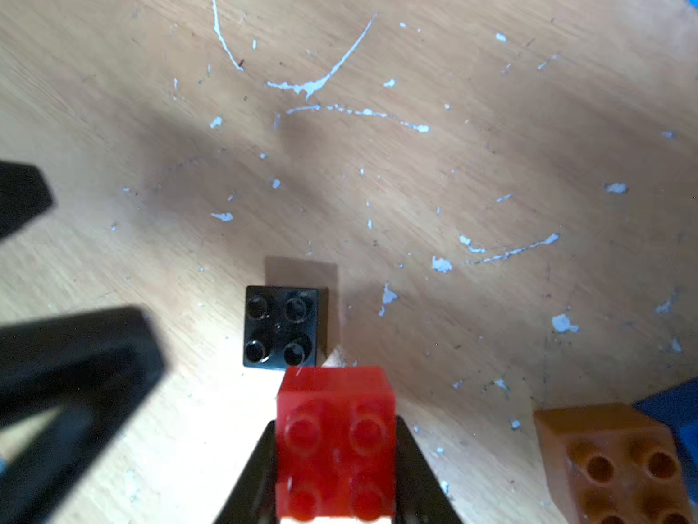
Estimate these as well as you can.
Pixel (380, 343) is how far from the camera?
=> Looks like 133mm.
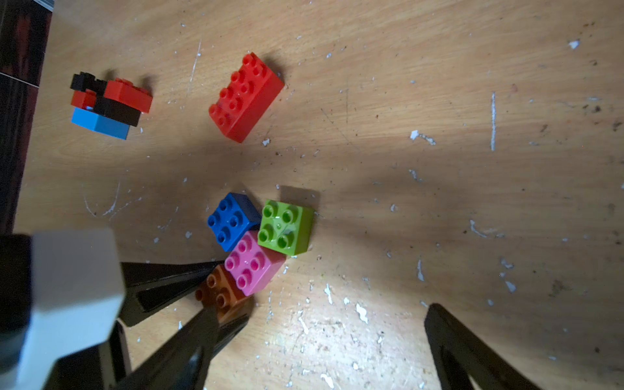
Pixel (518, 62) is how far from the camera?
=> Looks like 125mm.
